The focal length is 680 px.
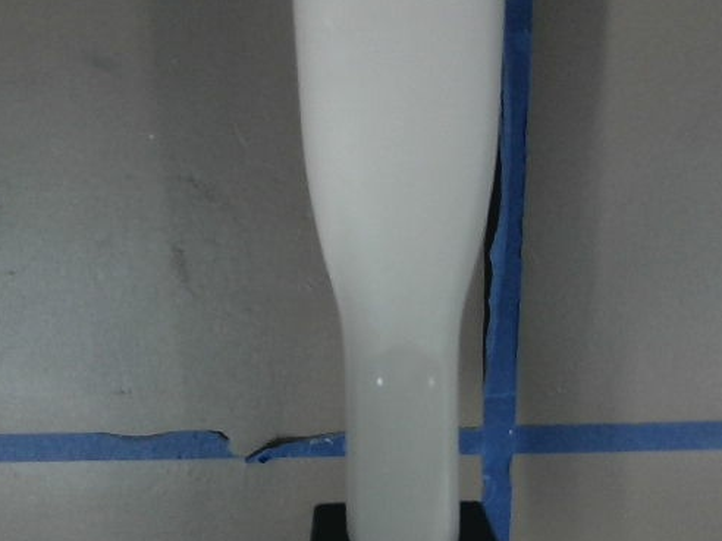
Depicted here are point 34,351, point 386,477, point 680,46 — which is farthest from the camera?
point 34,351

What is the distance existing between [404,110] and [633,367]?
0.118 m

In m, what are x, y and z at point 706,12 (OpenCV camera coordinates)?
(0.088, -0.065, 0.177)

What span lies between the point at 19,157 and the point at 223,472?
0.363ft

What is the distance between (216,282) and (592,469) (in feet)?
0.425

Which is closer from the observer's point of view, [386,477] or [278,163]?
[386,477]

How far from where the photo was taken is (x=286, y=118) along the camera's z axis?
18.4 centimetres

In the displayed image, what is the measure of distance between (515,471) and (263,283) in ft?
0.322

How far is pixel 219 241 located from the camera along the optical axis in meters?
0.193

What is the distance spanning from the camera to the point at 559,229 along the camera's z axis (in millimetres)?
192

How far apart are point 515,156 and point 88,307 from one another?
0.129 meters

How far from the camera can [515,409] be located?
207mm

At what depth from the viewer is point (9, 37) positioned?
0.178m

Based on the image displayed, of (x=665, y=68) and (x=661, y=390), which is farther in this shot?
(x=661, y=390)

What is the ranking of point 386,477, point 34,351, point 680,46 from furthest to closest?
point 34,351 > point 680,46 > point 386,477

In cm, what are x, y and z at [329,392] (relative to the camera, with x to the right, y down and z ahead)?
(-1.0, 3.7, 20.5)

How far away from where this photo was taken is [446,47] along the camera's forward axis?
13.1 centimetres

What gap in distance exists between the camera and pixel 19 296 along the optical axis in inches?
7.77

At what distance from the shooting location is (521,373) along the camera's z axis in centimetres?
20.3

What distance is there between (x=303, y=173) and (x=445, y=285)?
0.067 metres

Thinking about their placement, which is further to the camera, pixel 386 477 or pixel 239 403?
pixel 239 403

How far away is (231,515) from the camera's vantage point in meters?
0.217

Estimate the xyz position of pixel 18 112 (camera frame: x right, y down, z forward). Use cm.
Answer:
(-9.2, -4.3, 18.4)
